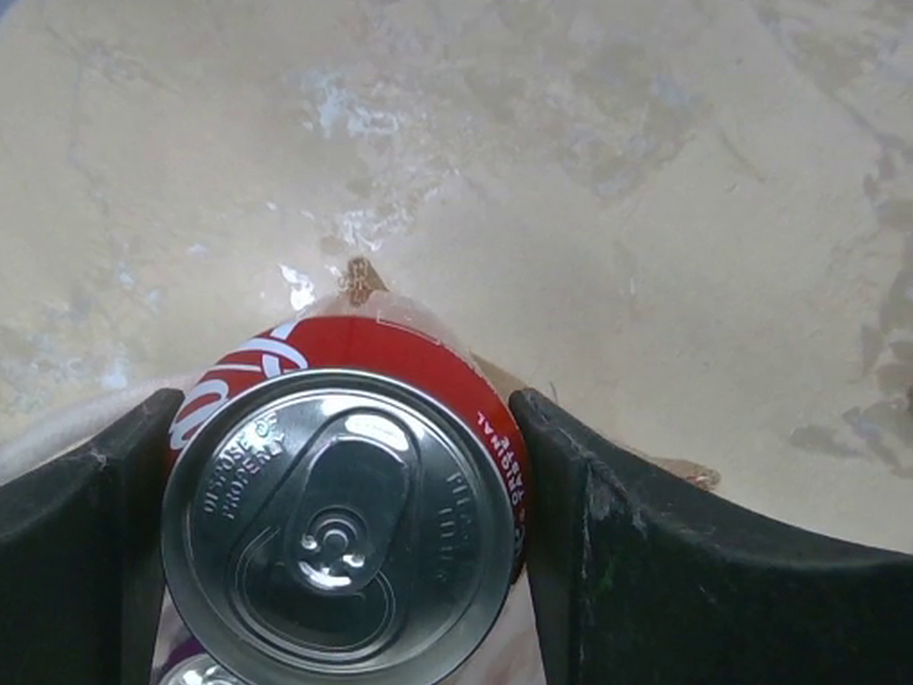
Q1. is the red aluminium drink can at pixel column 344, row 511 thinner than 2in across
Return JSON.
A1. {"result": false}

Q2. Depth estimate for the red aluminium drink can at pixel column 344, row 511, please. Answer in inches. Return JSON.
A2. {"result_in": 4.3}

